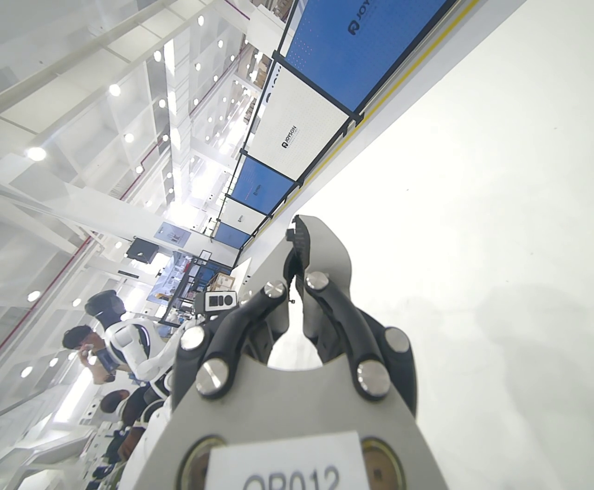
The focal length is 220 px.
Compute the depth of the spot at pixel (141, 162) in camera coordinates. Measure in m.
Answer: About 6.47 m from the camera.
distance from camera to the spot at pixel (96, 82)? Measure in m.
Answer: Close to 4.51 m.
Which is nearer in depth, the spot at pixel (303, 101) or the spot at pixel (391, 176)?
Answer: The spot at pixel (391, 176), by the look of it.
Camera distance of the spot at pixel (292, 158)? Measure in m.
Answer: Around 2.94 m.
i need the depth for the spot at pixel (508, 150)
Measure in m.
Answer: I'd estimate 0.22 m.
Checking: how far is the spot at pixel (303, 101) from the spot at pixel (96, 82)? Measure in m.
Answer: ~5.40 m
